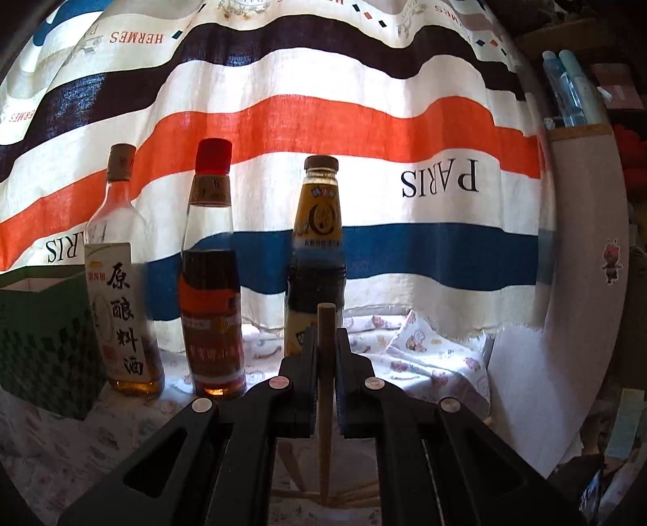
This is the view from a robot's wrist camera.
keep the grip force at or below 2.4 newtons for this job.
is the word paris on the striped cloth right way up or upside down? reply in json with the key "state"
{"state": "upside down"}

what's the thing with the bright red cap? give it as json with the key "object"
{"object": "bottle"}

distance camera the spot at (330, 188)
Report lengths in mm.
219 mm.

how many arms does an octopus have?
eight arms

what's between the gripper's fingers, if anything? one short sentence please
there's an upright wooden stick between the gripper's fingertips.

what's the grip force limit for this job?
2.4 newtons

